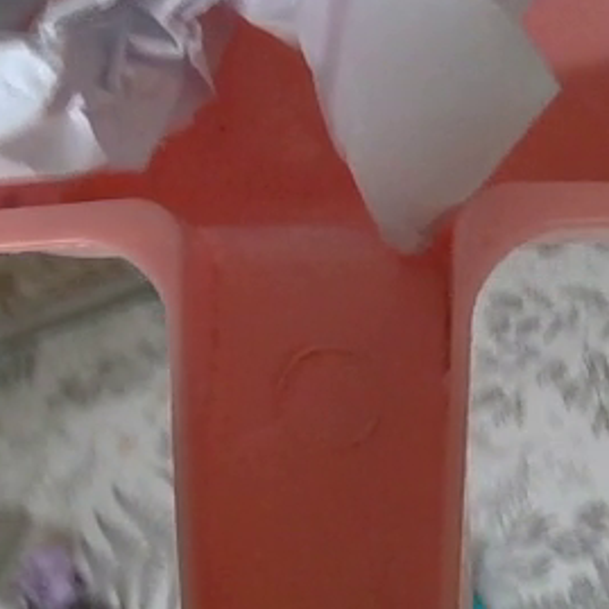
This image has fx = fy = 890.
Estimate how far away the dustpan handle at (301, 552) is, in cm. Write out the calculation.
True size ~ 2.3 cm
Edge pixels: (181, 554), (460, 550)
Size in pixels = sqrt((460 - 181)**2 + (554 - 550)**2) = 279 px
Depth = focal length * true size / size in pixels = 890 * 2.3 / 279 = 7.3 cm
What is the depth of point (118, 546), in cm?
55.6
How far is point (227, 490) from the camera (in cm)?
7.3
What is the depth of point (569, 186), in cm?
6.9
